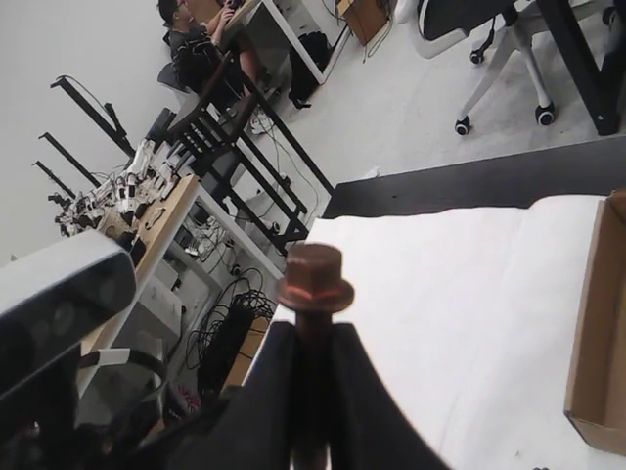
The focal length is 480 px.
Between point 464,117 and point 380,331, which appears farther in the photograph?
point 464,117

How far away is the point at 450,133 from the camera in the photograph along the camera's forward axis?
180.2 cm

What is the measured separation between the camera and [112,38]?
2.76 meters

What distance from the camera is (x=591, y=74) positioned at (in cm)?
130.0

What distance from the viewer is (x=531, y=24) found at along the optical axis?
1.62 metres

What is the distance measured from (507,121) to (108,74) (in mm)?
2176

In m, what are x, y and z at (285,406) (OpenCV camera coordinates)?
(-0.006, 0.033, 0.083)

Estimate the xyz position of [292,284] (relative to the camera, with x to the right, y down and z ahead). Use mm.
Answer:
(-5, 14, 100)

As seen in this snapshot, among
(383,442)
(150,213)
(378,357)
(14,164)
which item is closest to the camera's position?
(383,442)

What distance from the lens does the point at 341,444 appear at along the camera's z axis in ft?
0.28

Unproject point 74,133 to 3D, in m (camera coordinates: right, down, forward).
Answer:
(-1.303, -0.436, 2.610)

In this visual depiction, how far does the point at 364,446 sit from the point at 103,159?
288.2 cm

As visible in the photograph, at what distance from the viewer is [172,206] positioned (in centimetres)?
120.9

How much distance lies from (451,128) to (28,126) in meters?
2.10

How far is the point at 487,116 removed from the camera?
1.72 m

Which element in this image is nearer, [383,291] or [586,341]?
[586,341]

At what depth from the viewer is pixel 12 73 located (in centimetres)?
247.8

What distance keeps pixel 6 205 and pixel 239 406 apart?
2.81 meters

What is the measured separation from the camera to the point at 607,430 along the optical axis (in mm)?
256

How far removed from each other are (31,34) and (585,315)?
9.723 feet

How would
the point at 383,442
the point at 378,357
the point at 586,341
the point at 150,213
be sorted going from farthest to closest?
the point at 150,213 > the point at 378,357 > the point at 586,341 > the point at 383,442

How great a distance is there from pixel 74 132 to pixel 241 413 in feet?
9.45

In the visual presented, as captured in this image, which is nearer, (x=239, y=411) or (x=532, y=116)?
(x=239, y=411)
